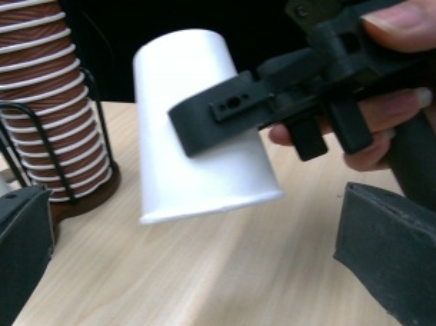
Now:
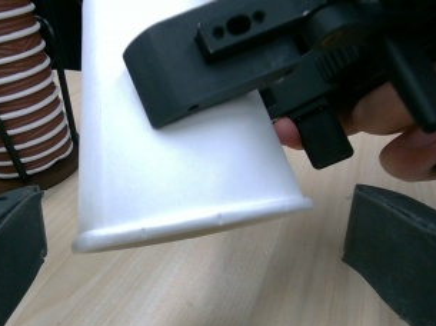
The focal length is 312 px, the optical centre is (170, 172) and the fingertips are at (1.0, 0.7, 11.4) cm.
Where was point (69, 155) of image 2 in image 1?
[108, 180]
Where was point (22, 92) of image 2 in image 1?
[70, 131]
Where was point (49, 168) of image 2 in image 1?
[93, 191]
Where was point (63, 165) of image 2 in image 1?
[104, 188]
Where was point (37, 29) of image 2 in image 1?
[82, 79]
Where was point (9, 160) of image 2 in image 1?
[61, 187]
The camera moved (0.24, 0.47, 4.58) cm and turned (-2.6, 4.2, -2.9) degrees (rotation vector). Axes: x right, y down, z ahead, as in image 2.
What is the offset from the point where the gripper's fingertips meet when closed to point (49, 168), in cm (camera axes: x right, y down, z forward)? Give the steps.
Match in image 1: (93, 191)
Lens distortion: small
With the camera's turn undone = (93, 191) rotated by (2.6, -4.2, 2.9) degrees = (68, 172)
Parallax in x = 68 - 49 = 19 px
Pixels from centre = 68 - 170 = -102 px
Depth = (focal length * move right - pixels from centre * move ahead) / parallax = (312 * 0.24 - (-102) * 4.58) / 19 = (74.88 - (-467.16)) / 19 = 542.04 / 19 = 28.5 cm
Right of the camera = (x - centre x) * depth / focal length = (49 - 170) * 28.5 / 312 = -11.1 cm
Down from the camera = (y - centre y) * depth / focal length = (168 - 172) * 28.5 / 312 = -0.4 cm
From the fingertips = (right, down, depth) - fingertips = (-11.1, -0.4, 28.5) - (1.0, 0.7, 11.4) = (-12.1, -1.1, 17.1) cm
Between the fingers? no
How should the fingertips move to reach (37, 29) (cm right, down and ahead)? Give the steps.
Match in image 1: (82, 79)
Lens distortion: small
With the camera's turn undone = (82, 79) rotated by (2.6, -4.2, 2.9) degrees = (61, 56)
Parallax in y = 56 - 29 = 27 px
Pixels from centre = 56 - 172 = -116 px
Depth = (focal length * move down - pixels from centre * move ahead) / parallax = (312 * 0.47 - (-116) * 4.58) / 27 = (146.64 - (-531.28)) / 27 = 677.92 / 27 = 25.1 cm
Right of the camera = (x - centre x) * depth / focal length = (37 - 170) * 25.1 / 312 = -10.7 cm
Down from the camera = (y - centre y) * depth / focal length = (29 - 172) * 25.1 / 312 = -11.5 cm
From the fingertips = (right, down, depth) - fingertips = (-10.7, -11.5, 25.1) - (1.0, 0.7, 11.4) = (-11.7, -12.2, 13.7) cm
Between the fingers? no
